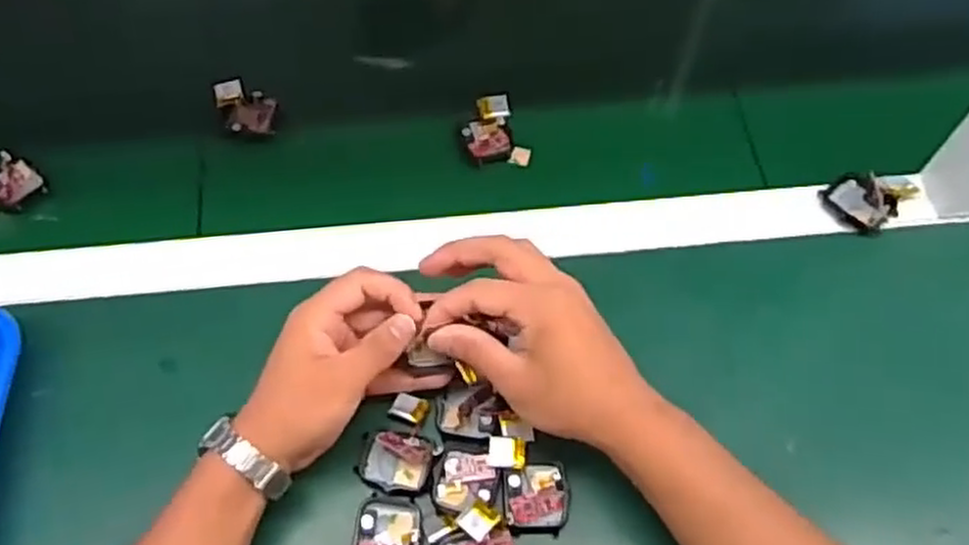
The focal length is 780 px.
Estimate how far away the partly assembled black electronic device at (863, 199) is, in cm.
54.6
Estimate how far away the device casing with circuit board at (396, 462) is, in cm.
47.5
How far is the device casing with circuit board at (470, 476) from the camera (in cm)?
47.1
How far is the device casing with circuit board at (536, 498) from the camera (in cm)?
46.7
